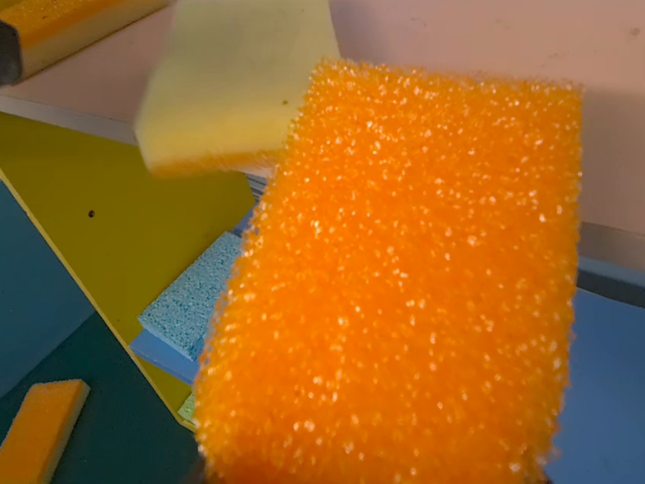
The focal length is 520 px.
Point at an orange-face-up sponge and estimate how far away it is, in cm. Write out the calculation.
Pixel: (381, 383)
Endpoints: (204, 361), (565, 385)
Size in pixels = √((565 − 204)² + (385 − 361)²) = 362 px
True size ≈ 6.3 cm
Depth = focal length × true size / size in pixels = 520 × 6.3 / 362 = 9.0 cm
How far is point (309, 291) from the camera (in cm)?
9.9
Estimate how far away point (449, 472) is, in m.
0.081
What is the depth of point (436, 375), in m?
0.088
